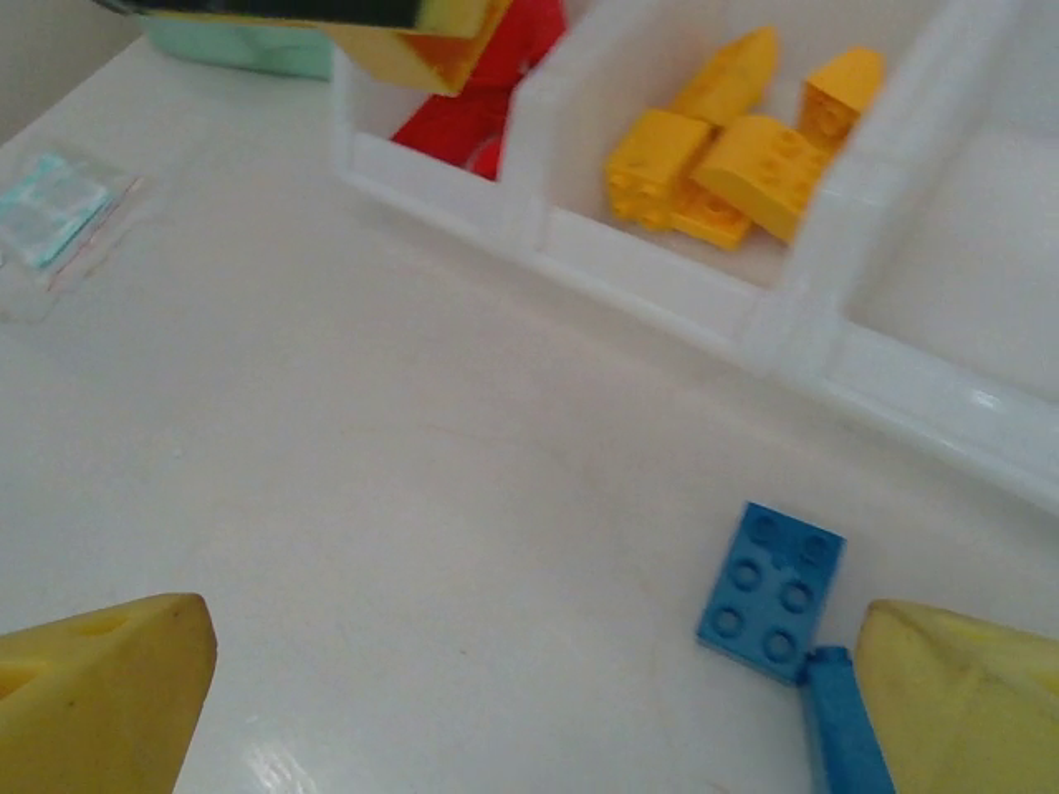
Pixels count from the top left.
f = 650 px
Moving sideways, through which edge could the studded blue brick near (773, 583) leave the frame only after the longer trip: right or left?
Left

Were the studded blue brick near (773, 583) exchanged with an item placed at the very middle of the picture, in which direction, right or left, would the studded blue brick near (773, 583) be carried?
Left

